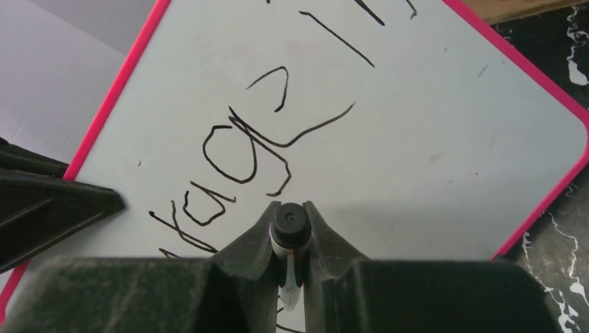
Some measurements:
whether the spot at pixel (228, 216) is farther from the viewer than the spot at pixel (296, 236)
(Y/N)
Y

Could you check which is nearer to the camera, the spot at pixel (180, 318) or the spot at pixel (133, 235)? Reply in plain English.
The spot at pixel (180, 318) is nearer.

Could you check which is nearer to the camera, the spot at pixel (321, 199) or the spot at pixel (46, 53)? Reply in plain English.
The spot at pixel (321, 199) is the nearer one.

Give the depth of the spot at pixel (38, 197) relative to the camera. [cm] Reply in plain English.
Approximately 16.8 cm.

